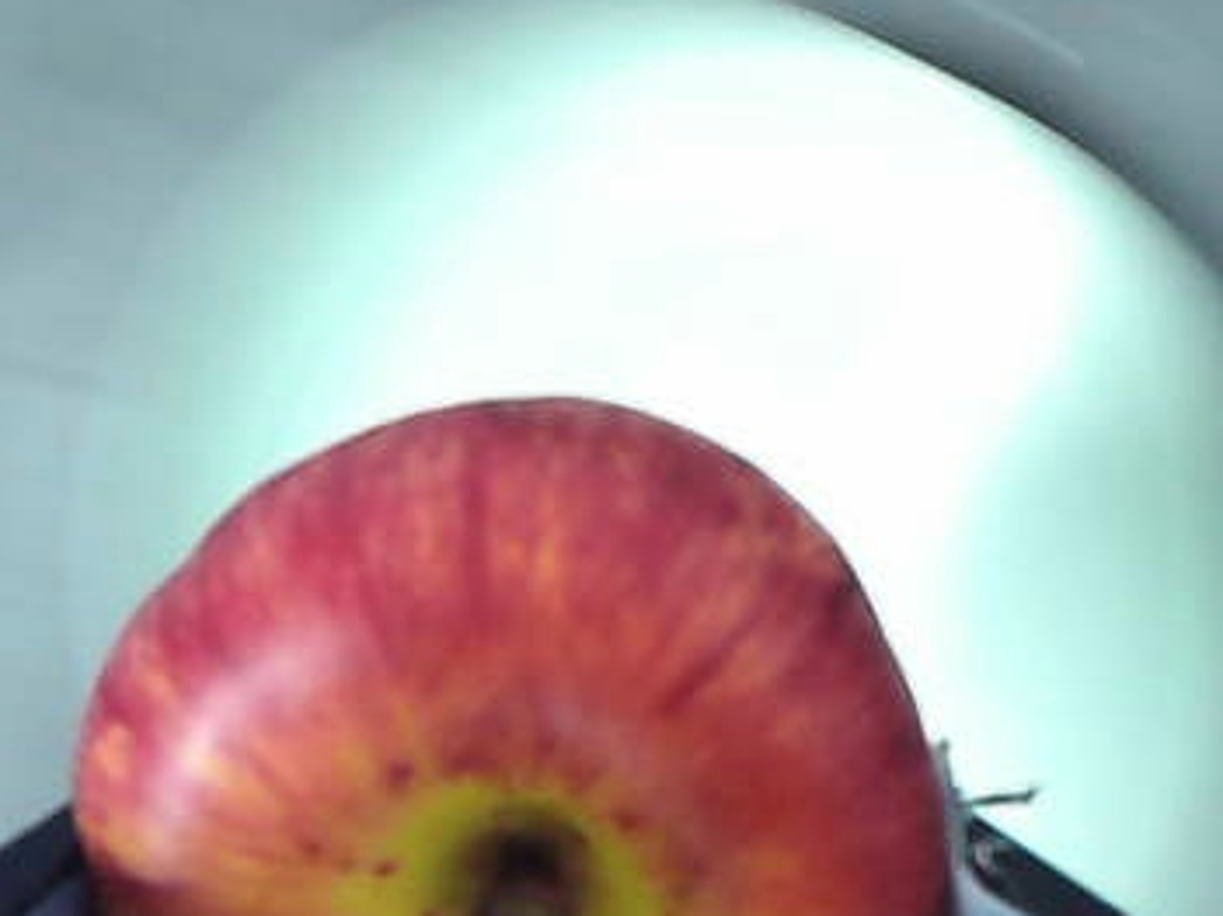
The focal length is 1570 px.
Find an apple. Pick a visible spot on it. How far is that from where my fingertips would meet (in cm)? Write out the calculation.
Where the fingertips would meet: pixel (524, 834), depth: about 13.4 cm
Apple: pixel (510, 778), depth: about 11.2 cm
Forward = object depth - fingertip depth = 11.2 - 13.4 = -2.2 cm
Right of the fingertips: about -0.1 cm
Down from the fingertips: about -0.8 cm
Total distance = sqrt(forward^2 + right^2 + down^2) = sqrt((-2.2)^2 + (-0.1)^2 + (-0.8)^2) = 2.3 cm
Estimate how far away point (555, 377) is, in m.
0.305
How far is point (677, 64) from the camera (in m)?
0.284
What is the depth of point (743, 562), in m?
0.114
